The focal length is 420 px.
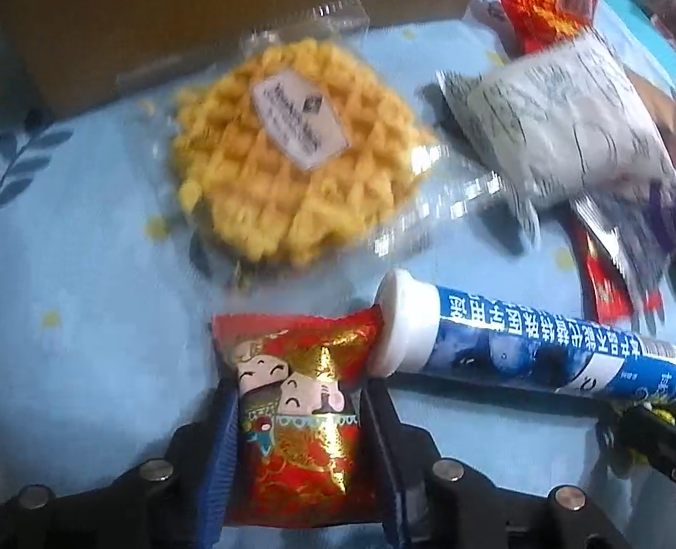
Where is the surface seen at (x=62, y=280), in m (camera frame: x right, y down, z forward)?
(-0.094, 0.002, 0.121)

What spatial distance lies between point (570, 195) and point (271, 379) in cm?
13.2

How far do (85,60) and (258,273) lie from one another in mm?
110

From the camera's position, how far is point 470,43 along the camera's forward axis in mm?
204

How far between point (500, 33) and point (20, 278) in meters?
0.280

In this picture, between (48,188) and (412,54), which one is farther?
(412,54)

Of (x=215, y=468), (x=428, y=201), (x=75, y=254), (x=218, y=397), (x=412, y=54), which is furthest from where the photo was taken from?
(x=412, y=54)

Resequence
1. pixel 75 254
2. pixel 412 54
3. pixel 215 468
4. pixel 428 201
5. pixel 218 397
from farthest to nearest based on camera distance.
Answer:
pixel 412 54, pixel 428 201, pixel 75 254, pixel 218 397, pixel 215 468

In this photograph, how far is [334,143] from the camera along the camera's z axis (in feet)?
0.412

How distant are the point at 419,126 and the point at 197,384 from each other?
11.1 centimetres

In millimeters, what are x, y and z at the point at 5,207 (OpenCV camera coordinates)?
(-128, -27, 123)

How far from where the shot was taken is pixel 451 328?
0.110m

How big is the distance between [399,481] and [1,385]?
0.438ft

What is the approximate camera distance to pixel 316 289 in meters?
0.142

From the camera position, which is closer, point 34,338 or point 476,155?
point 34,338

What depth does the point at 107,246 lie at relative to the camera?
0.423 feet

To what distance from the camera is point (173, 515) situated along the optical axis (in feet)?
0.210

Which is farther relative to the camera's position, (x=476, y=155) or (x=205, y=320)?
(x=476, y=155)

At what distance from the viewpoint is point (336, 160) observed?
12.5 cm

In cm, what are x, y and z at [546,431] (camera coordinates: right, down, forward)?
(8.3, 6.1, 14.2)

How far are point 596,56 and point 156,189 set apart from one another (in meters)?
0.189

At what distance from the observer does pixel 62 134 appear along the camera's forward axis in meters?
0.139

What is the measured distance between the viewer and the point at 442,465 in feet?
0.257
